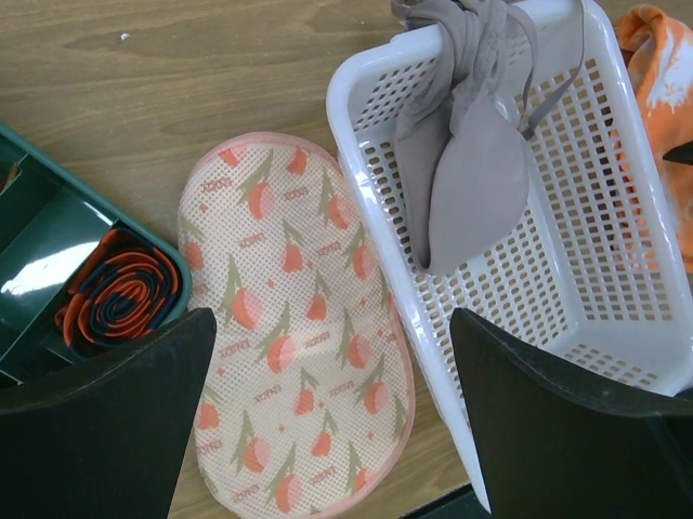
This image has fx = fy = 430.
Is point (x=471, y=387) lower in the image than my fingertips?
Yes.
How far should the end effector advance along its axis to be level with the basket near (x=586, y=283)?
The basket is 0.184 m ahead.
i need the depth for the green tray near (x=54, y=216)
Roughly 0.312 m from the viewpoint.
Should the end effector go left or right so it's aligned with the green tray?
The answer is left.
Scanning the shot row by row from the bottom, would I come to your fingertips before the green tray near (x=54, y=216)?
Yes.
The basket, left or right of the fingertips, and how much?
Probably 0.253 m right.
